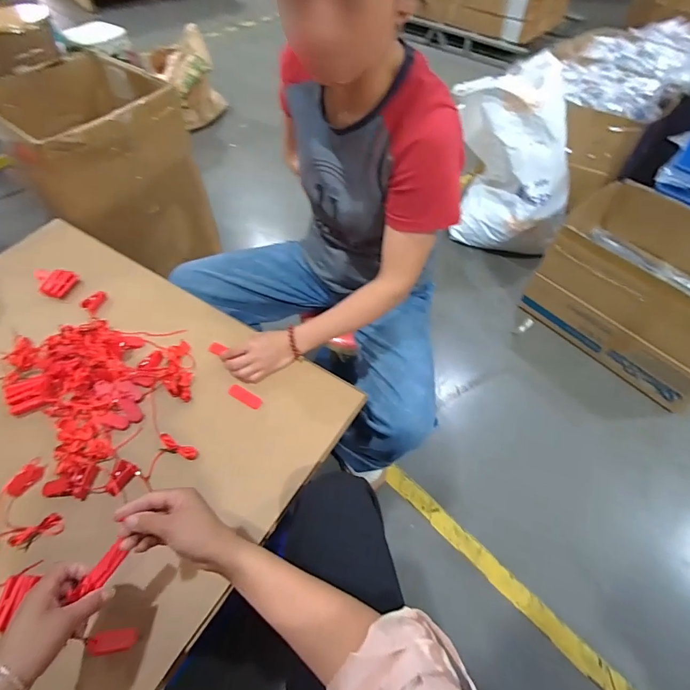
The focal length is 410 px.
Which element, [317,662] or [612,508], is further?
[612,508]

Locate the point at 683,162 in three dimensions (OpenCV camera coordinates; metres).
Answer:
(0.958, -0.516, 1.168)

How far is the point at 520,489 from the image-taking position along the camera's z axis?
1.09 metres

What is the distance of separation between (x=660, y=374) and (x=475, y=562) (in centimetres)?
73.2

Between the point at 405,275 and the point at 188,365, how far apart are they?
40.9 centimetres

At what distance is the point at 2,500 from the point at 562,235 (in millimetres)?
1380

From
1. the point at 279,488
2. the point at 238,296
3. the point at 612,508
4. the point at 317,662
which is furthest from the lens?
the point at 612,508

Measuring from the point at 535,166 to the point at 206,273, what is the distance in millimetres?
1040

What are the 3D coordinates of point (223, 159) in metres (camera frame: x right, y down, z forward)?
(-0.600, -0.914, 2.041)

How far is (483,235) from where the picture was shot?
4.890 ft

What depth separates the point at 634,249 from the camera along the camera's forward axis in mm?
1378

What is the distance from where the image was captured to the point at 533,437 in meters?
1.13

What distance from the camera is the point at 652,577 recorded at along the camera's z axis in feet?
3.16

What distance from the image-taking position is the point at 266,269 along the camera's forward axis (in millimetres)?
911

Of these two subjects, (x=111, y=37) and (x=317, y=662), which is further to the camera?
(x=111, y=37)

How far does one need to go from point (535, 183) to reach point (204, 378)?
1150mm

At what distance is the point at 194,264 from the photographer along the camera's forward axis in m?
0.92

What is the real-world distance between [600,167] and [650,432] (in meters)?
0.88

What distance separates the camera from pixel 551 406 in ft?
3.79

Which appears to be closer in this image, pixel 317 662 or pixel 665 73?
pixel 317 662

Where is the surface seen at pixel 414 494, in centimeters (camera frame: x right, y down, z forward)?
(17.2, 37.3, 102.8)

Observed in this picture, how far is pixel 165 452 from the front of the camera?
0.63 metres

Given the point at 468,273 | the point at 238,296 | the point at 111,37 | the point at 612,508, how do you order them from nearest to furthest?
1. the point at 238,296
2. the point at 612,508
3. the point at 468,273
4. the point at 111,37
